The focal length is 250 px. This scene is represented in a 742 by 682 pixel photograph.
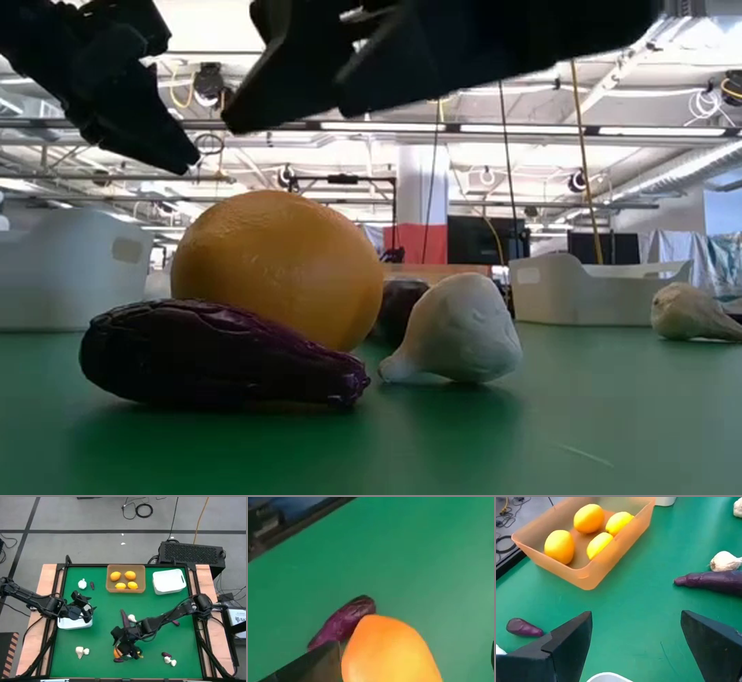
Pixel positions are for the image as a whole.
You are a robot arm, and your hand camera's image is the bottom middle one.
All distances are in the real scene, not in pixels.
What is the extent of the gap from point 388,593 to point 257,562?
0.106 meters

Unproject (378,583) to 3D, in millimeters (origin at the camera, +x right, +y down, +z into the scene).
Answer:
(6, -5, 211)

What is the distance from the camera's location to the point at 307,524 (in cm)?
24.0

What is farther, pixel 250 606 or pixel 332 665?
pixel 250 606

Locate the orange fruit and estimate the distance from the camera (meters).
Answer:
(393,679), 0.128 meters

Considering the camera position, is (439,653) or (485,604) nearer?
(439,653)

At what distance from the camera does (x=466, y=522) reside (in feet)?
0.822

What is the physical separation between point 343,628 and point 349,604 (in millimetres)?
18

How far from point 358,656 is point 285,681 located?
2.86 inches

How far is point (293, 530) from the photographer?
23.7cm

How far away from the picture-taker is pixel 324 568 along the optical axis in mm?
212

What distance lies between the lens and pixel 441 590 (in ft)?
0.702

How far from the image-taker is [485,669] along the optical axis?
188 millimetres

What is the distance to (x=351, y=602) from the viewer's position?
183mm

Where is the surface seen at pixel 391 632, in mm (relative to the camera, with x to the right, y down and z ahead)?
(12, 25, 142)

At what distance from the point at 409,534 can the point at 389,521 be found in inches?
0.88

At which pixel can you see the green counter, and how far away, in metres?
[454, 568], 0.226 metres

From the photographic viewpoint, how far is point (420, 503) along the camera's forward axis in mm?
254

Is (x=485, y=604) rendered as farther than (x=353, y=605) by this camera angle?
Yes
